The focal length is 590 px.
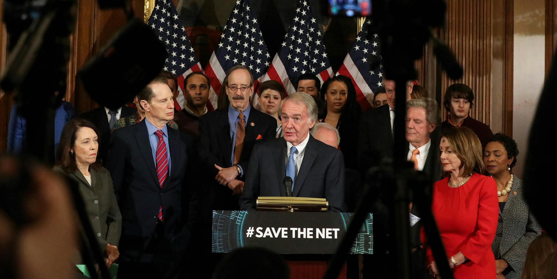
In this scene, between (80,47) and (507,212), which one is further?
(80,47)

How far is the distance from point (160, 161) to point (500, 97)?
3.95 metres

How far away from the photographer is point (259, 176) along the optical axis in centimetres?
434

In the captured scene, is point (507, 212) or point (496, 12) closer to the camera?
point (507, 212)

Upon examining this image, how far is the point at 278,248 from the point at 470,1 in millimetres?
4531

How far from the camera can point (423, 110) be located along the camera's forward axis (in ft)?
15.6

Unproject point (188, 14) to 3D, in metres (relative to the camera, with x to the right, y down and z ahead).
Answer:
(-1.09, -1.51, 7.15)

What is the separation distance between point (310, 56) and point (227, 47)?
0.99 m

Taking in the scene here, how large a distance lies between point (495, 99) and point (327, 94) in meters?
2.09

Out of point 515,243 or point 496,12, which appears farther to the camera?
point 496,12

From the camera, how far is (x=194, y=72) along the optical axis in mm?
6391

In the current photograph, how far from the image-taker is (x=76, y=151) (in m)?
4.45

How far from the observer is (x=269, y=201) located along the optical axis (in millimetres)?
3537

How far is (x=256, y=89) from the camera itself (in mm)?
6895

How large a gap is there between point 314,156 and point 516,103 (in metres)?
3.38

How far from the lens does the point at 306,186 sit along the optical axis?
4238 mm

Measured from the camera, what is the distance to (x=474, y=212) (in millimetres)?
4055

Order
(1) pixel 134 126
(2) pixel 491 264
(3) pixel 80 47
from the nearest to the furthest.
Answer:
(2) pixel 491 264 < (1) pixel 134 126 < (3) pixel 80 47

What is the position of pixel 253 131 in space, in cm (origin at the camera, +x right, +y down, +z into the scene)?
(-22, -7, 521)

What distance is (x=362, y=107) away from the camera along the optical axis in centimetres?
673

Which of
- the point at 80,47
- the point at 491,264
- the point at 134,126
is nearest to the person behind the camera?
the point at 491,264

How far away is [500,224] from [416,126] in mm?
1018

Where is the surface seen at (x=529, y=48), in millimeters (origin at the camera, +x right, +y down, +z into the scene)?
(2831, -1021, 6637)
